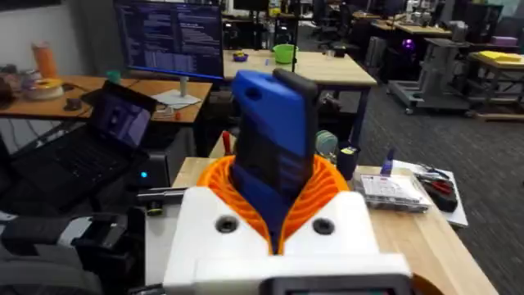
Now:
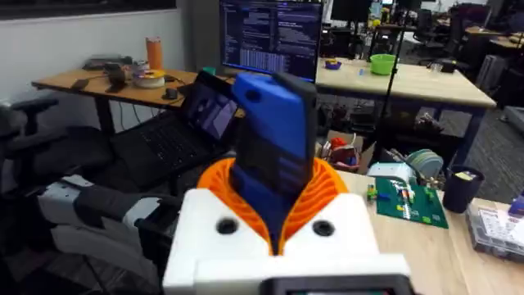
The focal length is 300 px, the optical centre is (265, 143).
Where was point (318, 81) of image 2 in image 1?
[226, 75]
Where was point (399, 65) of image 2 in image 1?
[298, 55]
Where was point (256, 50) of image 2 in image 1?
[161, 51]
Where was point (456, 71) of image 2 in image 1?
[346, 55]
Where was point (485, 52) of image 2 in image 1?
[369, 34]
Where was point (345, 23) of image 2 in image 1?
[248, 12]
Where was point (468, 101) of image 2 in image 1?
[357, 82]
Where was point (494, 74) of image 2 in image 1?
[379, 53]
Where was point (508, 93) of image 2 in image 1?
[390, 69]
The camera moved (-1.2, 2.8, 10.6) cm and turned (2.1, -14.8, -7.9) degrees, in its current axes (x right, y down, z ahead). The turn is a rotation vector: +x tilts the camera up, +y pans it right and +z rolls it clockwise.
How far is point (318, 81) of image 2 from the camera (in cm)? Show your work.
In image 1: (226, 75)
Lens distortion: small
With the camera's turn undone = (226, 75) rotated by (-2.1, 14.8, 7.9) degrees = (313, 87)
Parallax in y = 87 − 81 = 6 px, too small to triangulate
Estimated depth ≈ 243.5 cm
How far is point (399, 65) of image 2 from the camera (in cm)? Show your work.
In image 1: (298, 55)
Lens distortion: small
With the camera's turn undone = (298, 55) rotated by (-2.1, 14.8, 7.9) degrees = (392, 72)
Parallax in x = 392 − 399 = -7 px, too small to triangulate
Estimated depth ≈ 312.8 cm
